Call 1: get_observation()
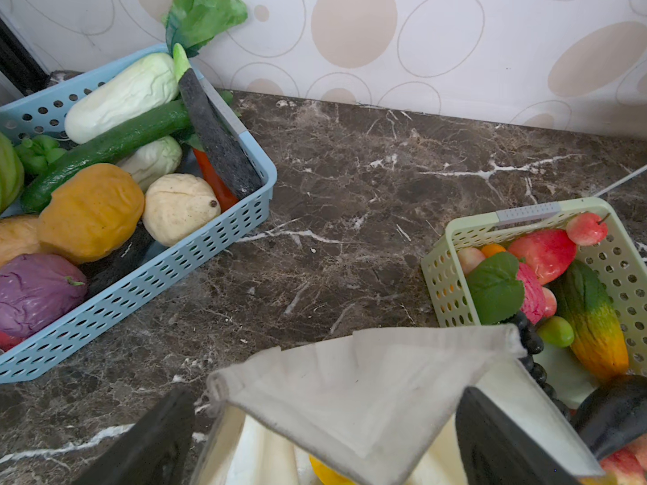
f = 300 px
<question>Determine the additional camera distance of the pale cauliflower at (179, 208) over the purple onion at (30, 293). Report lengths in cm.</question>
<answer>By about 6.6 centimeters.</answer>
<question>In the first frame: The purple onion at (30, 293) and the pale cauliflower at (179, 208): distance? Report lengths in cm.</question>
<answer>11.5 centimeters or so.</answer>
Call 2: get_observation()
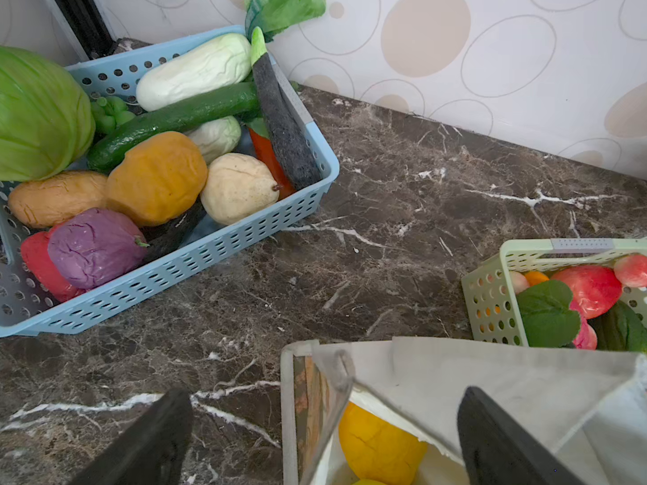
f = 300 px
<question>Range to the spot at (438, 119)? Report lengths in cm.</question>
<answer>46.7 centimeters.</answer>
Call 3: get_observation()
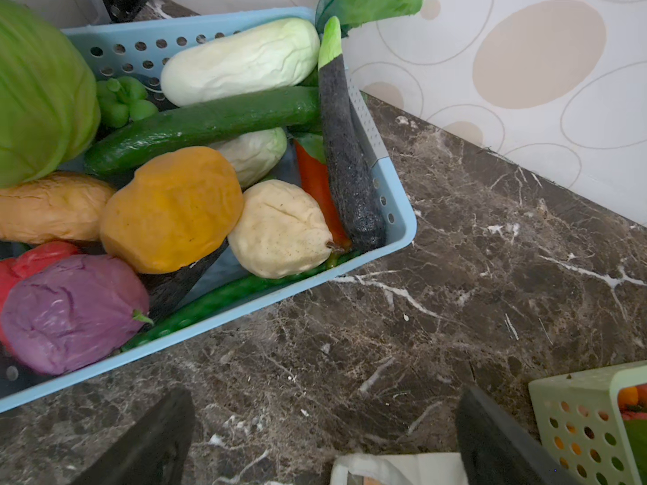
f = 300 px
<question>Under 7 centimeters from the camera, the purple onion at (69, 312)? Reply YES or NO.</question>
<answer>NO.</answer>
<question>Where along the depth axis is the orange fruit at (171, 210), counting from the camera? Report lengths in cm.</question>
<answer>It's 17.1 centimeters away.</answer>
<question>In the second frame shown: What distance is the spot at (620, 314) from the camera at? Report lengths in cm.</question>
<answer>Approximately 33.9 centimeters.</answer>
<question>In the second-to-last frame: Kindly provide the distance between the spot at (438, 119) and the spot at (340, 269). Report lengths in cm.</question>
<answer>It's about 29.1 centimeters.</answer>
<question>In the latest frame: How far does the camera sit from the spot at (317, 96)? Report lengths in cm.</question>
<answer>I'd say 24.3 centimeters.</answer>
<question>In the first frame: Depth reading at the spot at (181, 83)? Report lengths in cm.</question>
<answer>Maybe 29.8 centimeters.</answer>
